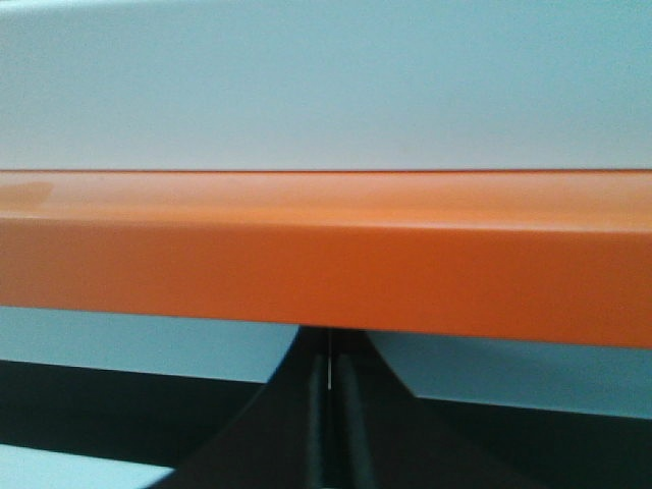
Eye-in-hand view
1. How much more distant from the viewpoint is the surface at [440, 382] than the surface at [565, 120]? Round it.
Approximately 0.06 m.
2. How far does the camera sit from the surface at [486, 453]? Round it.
0.07 m, roughly.
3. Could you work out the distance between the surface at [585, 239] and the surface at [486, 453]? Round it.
~0.03 m
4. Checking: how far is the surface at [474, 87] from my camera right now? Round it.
It's about 0.09 m away.
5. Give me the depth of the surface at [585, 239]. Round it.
It's 0.07 m away.
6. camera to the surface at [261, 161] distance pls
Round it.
Looks like 0.11 m.
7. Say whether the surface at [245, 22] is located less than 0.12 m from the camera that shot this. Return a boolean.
True
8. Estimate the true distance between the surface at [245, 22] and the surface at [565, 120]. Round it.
I'd say 0.06 m.
